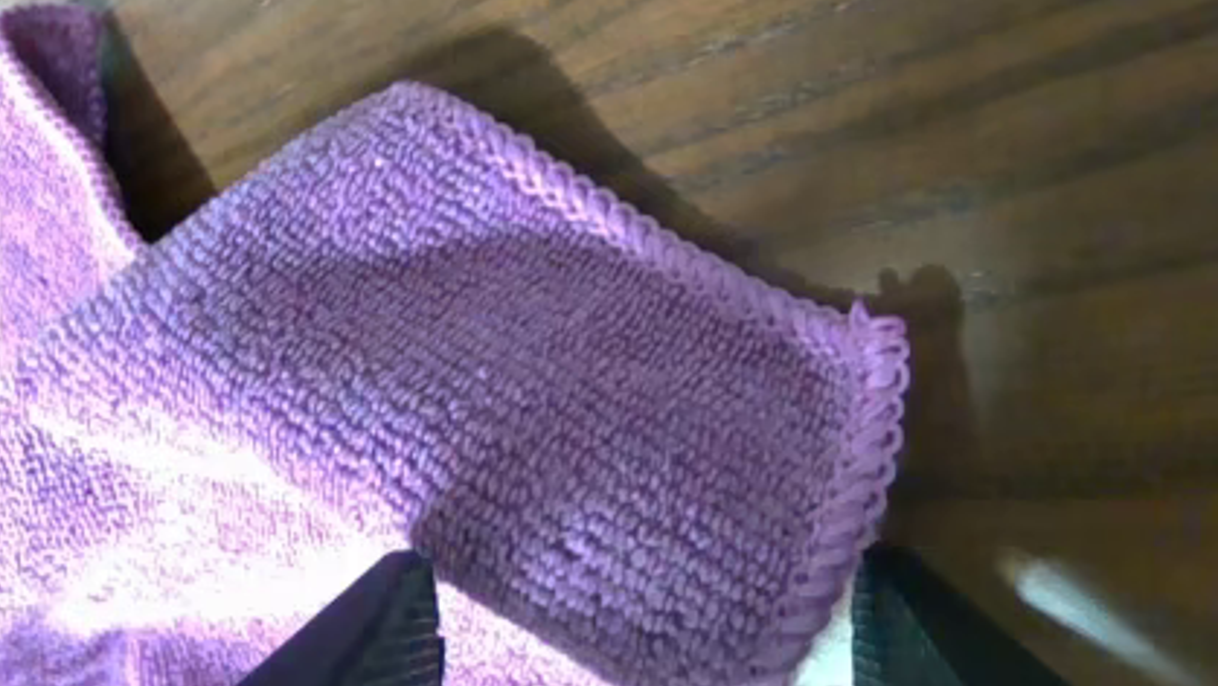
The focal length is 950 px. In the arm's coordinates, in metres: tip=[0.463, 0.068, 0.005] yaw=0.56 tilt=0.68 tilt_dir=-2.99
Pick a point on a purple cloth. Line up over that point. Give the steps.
Purple cloth: at (420, 356)
Going straight down, the gripper lands at: (632, 621)
Offset right in the picture ≈ -0.023 m
Offset up in the picture ≈ 0.025 m
Picture right, in the arm's axes = (cos(yaw), sin(yaw)) = (cos(0.56), sin(0.56)) = (0.847, 0.531)
Picture up, in the arm's axes = (-sin(yaw), cos(yaw)) = (-0.531, 0.847)
Move = offset right × picture right + offset up × picture up = -0.023 × (0.847, 0.531) + 0.025 × (-0.531, 0.847) = (-0.033, 0.009) m
Target = tip + move = (0.463, 0.068) + (-0.033, 0.009) = (0.430, 0.077) m
Length of the move = √((-0.033)² + 0.009²) = 0.034 m
Lined up before the move (within 0.02 m)? 0.034 ≥ 0.02, so no
